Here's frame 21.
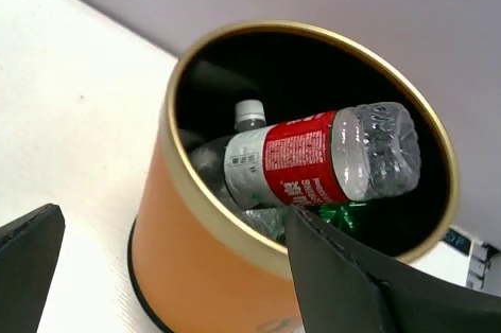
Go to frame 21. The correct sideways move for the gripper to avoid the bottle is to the left.
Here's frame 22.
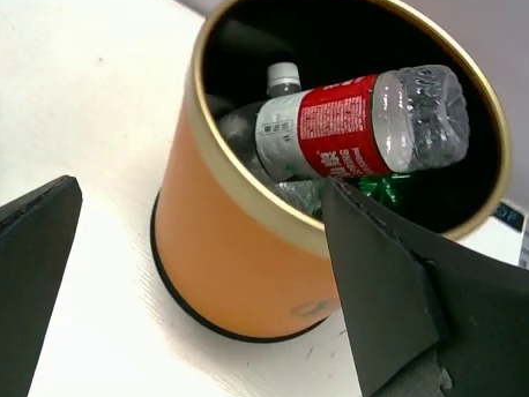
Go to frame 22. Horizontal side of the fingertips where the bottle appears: right
